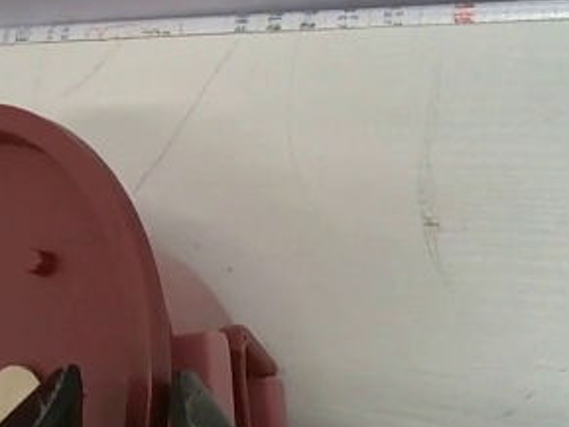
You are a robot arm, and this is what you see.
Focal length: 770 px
Operator: How far is the point at column 193, row 52 from the point at column 14, row 260? Use cm. Roughly is fine. Spell it out.
Robot: thirteen centimetres
Operator: What's the distance to the point at column 239, row 382 from the camera position? Use cm. Roughly is fine. Spell it out.
Robot: eighteen centimetres
Operator: Tell me which of the point at column 14, row 260 and the point at column 188, row 414 sits nearer to the lens.
Robot: the point at column 188, row 414
Operator: How far back from the lens is the point at column 193, row 52? Use cm. Roughly is fine. Spell it out.
Robot: twenty-eight centimetres
Operator: Which object, the point at column 211, row 424 or the point at column 408, row 231, has more distance to the camera?
Robot: the point at column 408, row 231
Operator: What is the distance between the camera and the point at column 386, row 248? Use cm. Roughly is fine. Spell it out.
Robot: twenty-four centimetres
